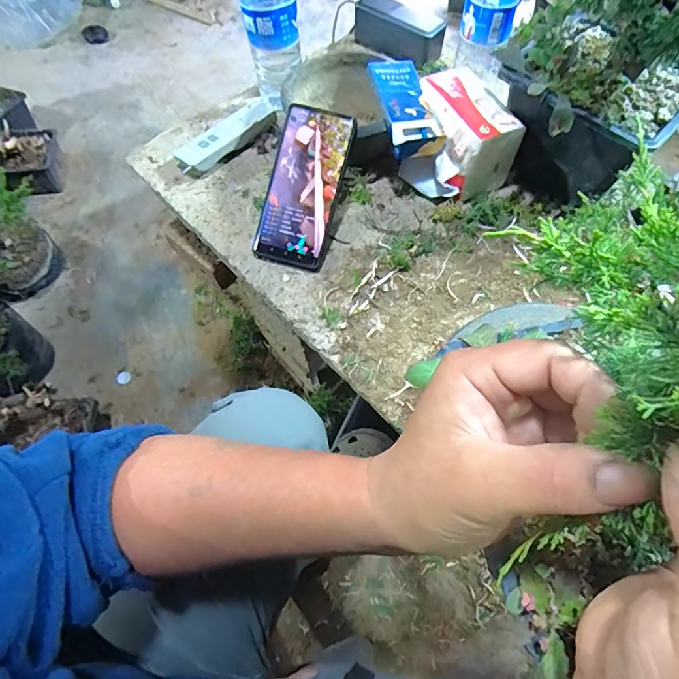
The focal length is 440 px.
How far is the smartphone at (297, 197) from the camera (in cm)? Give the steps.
Edge pixels: (323, 110), (284, 265)
Actual size across the line of sight ~ 17.4 cm
Size in pixels = sqrt((323 - 284)**2 + (265 - 110)**2) = 160 px
Distance = focal length * actual size / size in pixels = 440 * 17.4 / 160 = 47.8 cm
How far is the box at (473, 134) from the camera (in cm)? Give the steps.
Edge pixels: (451, 68), (496, 189)
Actual size across the line of sight ~ 15.0 cm
Size in pixels = sqrt((496 - 451)**2 + (189 - 68)**2) = 129 px
Distance = focal length * actual size / size in pixels = 440 * 15.0 / 129 = 51.2 cm
